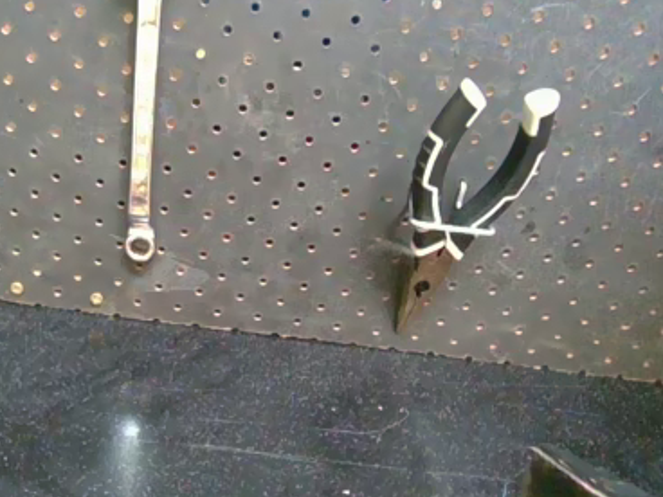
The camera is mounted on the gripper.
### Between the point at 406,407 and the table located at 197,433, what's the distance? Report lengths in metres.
Somewhere around 0.125 metres.

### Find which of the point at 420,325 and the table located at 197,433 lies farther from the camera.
The point at 420,325, by depth.

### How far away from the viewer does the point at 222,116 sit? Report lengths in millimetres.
Close to 320 millimetres.

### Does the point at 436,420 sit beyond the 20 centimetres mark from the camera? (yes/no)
Yes.

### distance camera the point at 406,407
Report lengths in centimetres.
It's 34.9 centimetres away.

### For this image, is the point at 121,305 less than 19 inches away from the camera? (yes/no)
Yes.

